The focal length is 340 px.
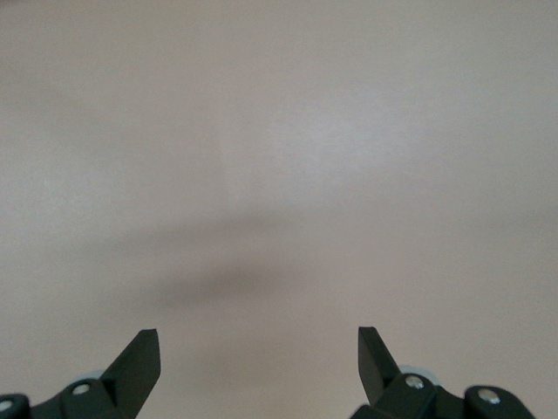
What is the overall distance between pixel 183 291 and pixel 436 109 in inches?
19.43

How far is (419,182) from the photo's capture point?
20.65 inches

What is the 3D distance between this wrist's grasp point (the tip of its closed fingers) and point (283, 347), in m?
0.43

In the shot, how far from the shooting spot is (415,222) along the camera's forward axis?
53.1 centimetres

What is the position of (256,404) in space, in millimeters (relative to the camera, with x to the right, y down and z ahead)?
(-42, 332, 575)

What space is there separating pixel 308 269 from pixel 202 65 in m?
0.36

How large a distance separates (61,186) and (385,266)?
542 mm

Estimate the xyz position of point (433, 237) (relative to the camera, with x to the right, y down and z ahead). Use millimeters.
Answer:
(242, 43, 533)

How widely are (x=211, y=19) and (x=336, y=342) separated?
550 mm

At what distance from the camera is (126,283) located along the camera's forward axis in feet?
1.83

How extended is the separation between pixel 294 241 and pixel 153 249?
0.23m

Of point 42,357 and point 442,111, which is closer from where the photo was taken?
point 442,111

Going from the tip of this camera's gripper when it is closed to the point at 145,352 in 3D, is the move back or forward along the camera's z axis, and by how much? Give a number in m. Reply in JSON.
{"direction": "back", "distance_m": 0.029}

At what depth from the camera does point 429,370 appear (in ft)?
1.81

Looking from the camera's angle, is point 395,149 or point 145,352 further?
point 395,149

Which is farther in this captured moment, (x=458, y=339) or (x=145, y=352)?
(x=458, y=339)

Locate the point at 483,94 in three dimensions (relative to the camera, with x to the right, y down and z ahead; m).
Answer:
(0.306, -0.176, 0.506)

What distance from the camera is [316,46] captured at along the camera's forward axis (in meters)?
0.51

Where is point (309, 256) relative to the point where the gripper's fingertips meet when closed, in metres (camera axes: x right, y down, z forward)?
(0.056, 0.013, 0.382)

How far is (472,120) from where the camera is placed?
510 mm

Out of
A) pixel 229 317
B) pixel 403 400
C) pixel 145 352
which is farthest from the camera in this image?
pixel 229 317

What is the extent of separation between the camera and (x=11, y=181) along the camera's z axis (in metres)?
0.55

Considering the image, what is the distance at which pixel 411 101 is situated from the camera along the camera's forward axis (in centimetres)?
51.2

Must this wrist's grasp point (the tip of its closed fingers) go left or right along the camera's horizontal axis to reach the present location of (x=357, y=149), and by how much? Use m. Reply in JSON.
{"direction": "right", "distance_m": 0.129}

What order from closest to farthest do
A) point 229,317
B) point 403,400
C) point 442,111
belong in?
point 403,400 → point 442,111 → point 229,317

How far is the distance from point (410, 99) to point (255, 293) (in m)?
0.39

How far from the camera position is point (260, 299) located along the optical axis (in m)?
0.56
